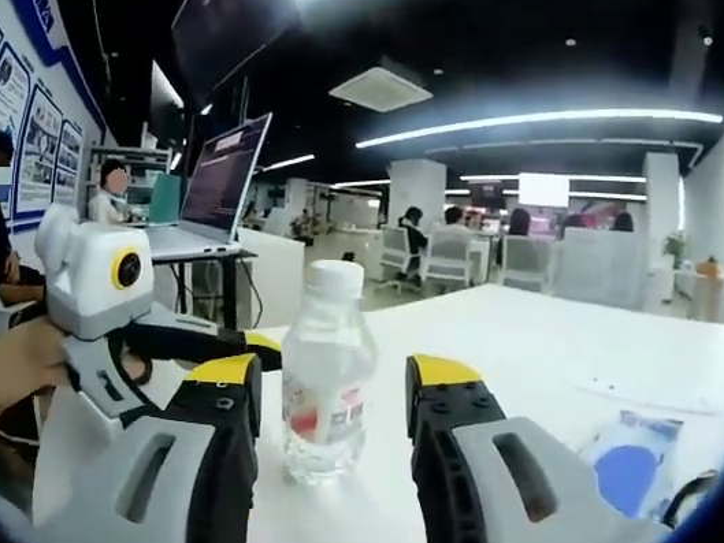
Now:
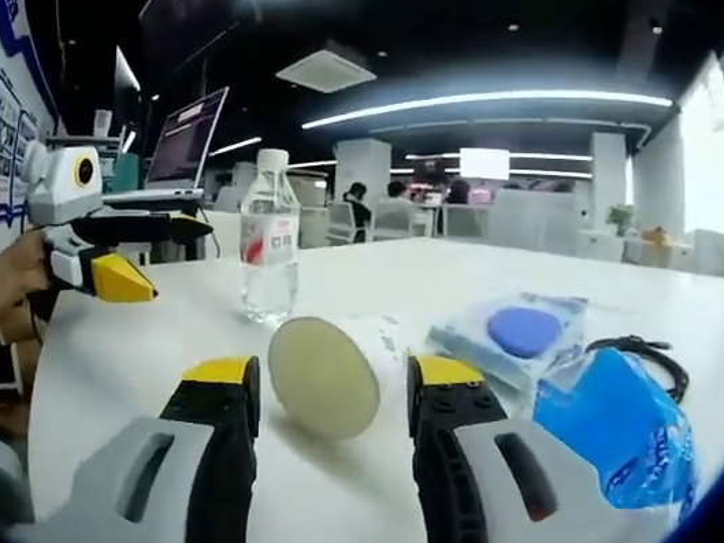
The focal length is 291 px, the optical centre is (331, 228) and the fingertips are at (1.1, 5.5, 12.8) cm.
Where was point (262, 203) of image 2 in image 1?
[320, 347]
